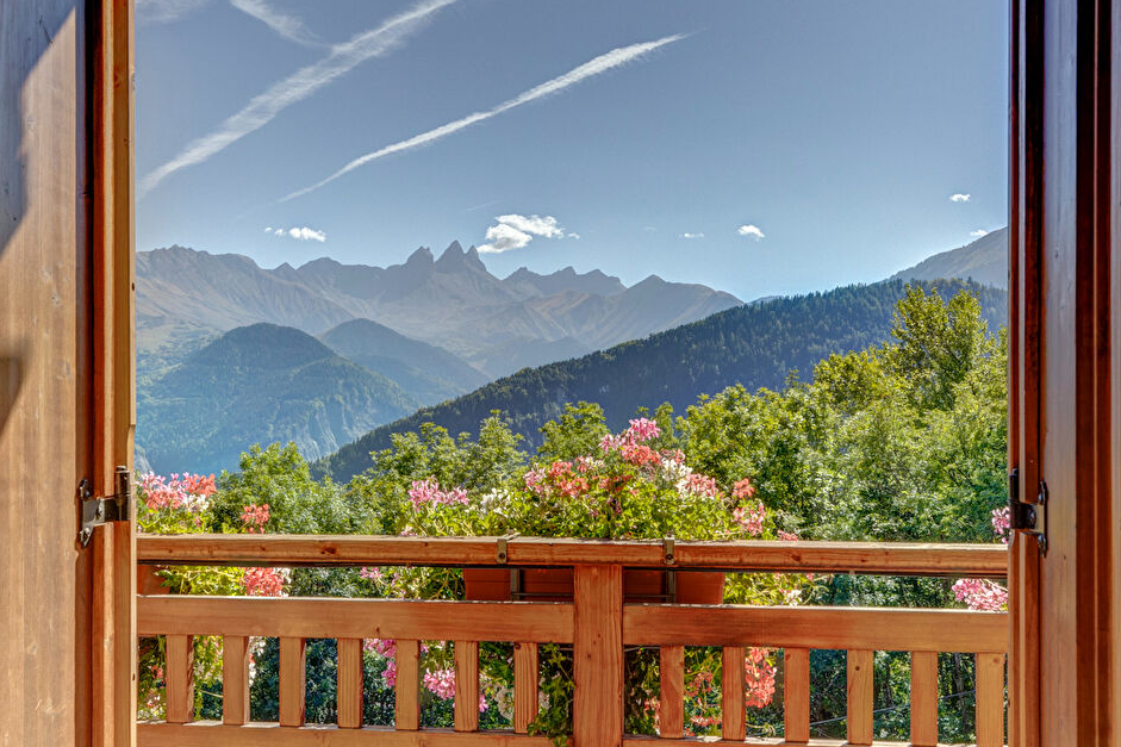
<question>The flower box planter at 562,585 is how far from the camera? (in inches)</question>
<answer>93.4in</answer>
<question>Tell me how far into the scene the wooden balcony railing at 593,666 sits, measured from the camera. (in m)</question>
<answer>2.250m</answer>
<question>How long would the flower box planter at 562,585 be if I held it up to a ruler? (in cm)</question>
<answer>59.1cm</answer>
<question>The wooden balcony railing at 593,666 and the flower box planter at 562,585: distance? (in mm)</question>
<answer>207mm</answer>
